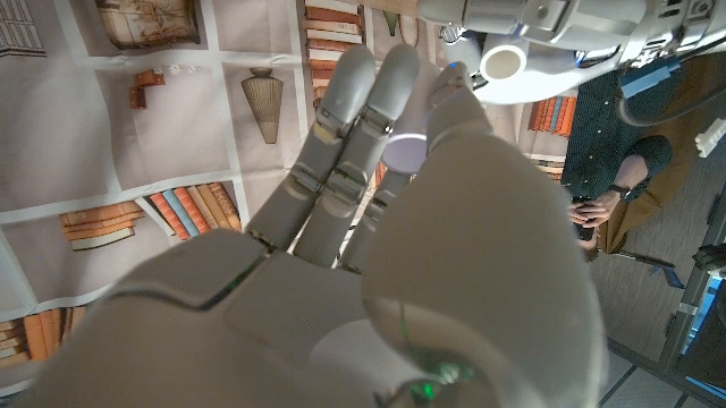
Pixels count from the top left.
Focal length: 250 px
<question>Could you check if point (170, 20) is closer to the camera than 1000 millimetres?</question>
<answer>yes</answer>
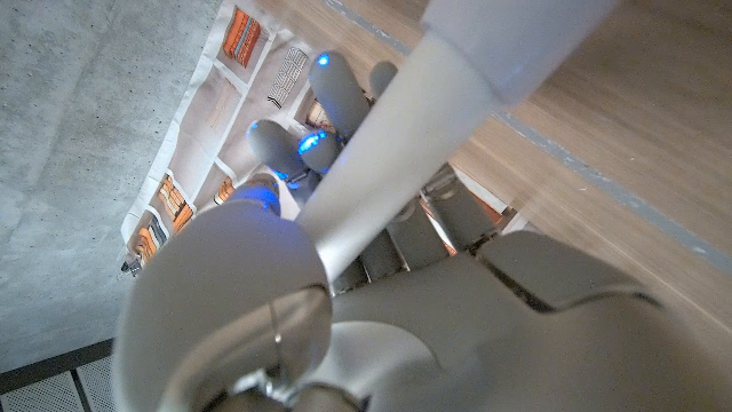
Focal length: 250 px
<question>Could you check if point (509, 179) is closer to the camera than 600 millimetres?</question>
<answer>yes</answer>
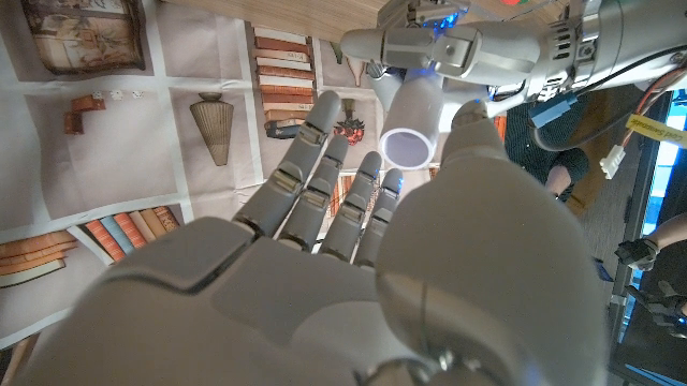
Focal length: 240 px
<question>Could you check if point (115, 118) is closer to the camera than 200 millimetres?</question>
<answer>no</answer>
